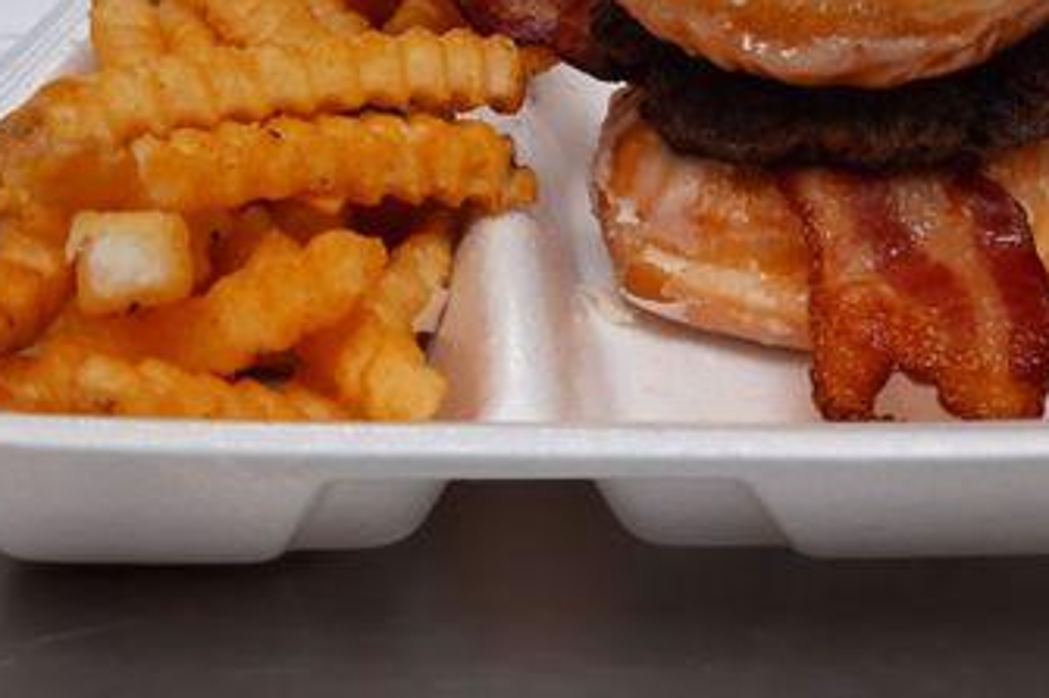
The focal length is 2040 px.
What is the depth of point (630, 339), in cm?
39.1
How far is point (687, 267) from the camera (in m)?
0.380
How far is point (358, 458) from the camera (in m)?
0.289
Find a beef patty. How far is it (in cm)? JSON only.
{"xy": [881, 117], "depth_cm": 36.7}
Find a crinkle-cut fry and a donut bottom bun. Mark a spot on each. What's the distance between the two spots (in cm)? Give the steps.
Crinkle-cut fry: at (286, 82), depth ≈ 34.4 cm
Donut bottom bun: at (756, 230), depth ≈ 37.6 cm
Difference across the image ≈ 8.5 cm
Depth difference = 37.6 − 34.4 = 3.2 cm
Total distance = √(difference across the image² + depth difference²) = √(8.5² + 3.2²) = 9.1 cm
